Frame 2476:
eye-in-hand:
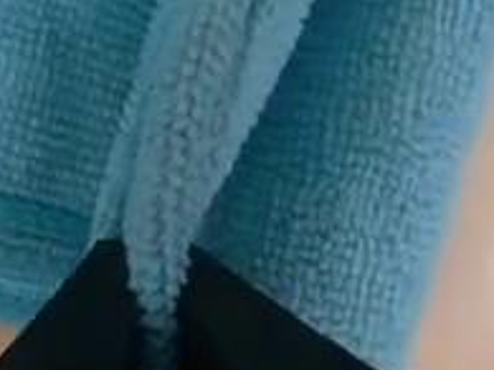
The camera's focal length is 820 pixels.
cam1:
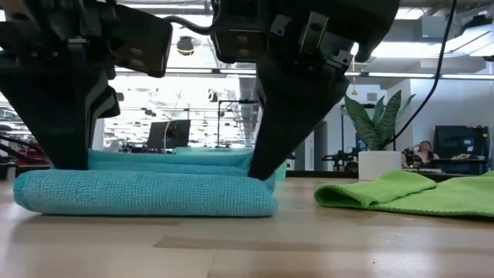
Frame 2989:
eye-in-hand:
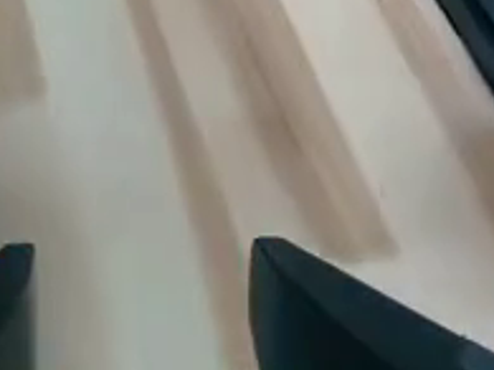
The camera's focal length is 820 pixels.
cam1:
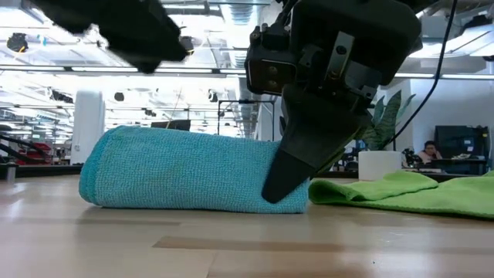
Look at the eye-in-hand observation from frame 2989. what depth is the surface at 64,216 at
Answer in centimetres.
23
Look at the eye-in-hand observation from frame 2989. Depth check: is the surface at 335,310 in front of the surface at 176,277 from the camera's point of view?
Yes
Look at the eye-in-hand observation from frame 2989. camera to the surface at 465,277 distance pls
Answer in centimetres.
25
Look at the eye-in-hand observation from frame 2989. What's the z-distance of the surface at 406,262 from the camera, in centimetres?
25
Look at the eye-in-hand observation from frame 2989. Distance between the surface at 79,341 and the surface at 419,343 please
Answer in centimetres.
15
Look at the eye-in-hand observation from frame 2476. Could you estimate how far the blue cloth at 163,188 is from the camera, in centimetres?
10
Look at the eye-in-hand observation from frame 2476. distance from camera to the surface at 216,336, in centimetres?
8
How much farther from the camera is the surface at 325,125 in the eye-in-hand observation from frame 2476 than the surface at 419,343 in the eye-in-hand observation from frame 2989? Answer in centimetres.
4
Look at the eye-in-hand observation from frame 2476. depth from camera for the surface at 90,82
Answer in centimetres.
11
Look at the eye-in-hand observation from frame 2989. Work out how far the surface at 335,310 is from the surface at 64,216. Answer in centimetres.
16
